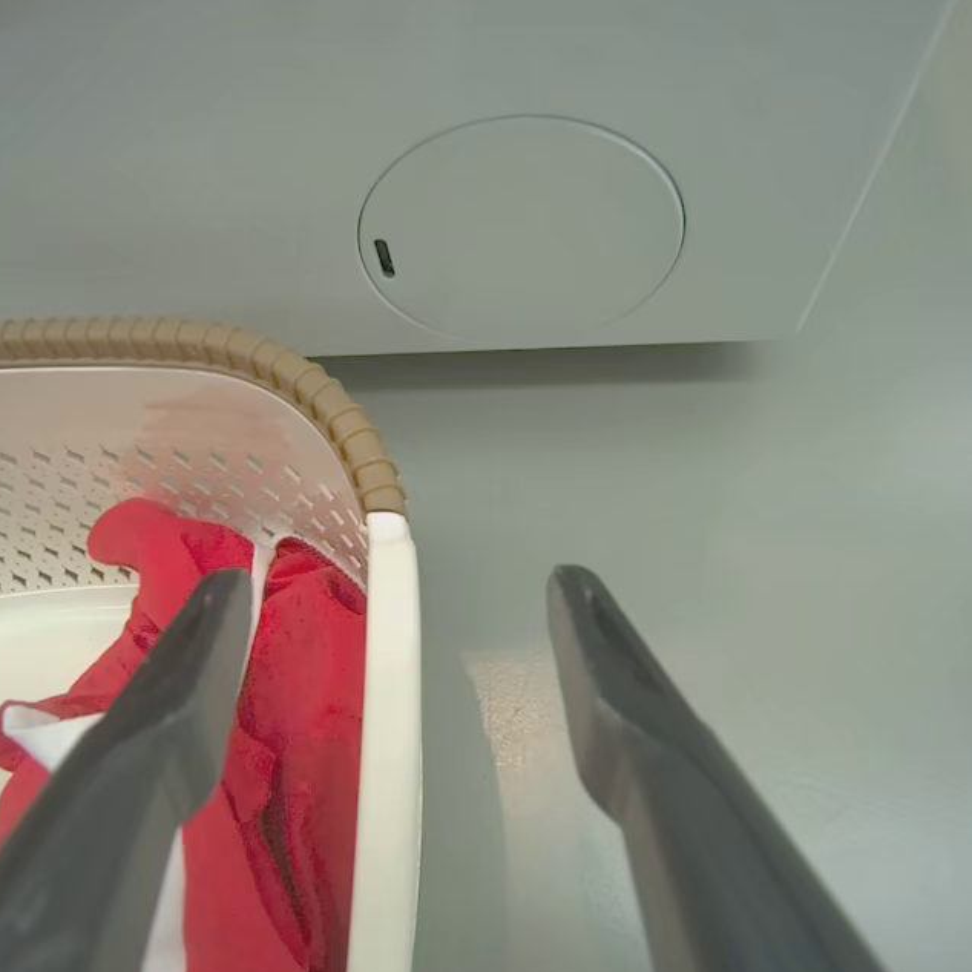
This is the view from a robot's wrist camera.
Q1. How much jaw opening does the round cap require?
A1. Close to 10.9 centimeters.

